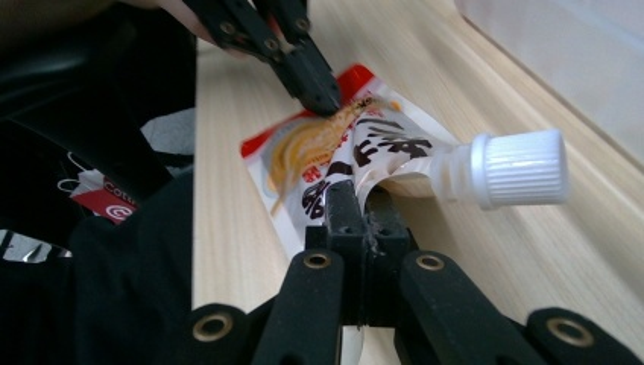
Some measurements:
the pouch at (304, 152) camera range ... 0.172 m
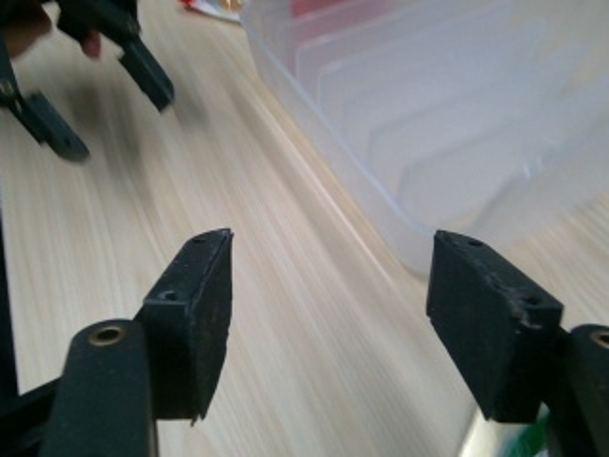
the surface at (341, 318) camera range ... 0.203 m
